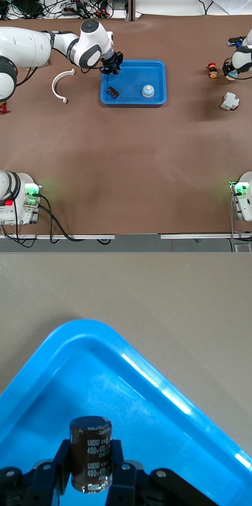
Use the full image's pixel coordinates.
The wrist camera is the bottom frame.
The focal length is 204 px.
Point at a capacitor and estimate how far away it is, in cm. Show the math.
Pixel: (91, 455)
Edges: (90, 416), (91, 493)
Size in pixels = sqrt((91 - 90)^2 + (493 - 416)^2) = 77 px
True size ≈ 5.0 cm
Depth = focal length * true size / size in pixels = 204 * 5.0 / 77 = 13.2 cm
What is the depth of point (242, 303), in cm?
21.2
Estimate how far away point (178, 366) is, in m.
0.208
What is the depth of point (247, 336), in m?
0.221
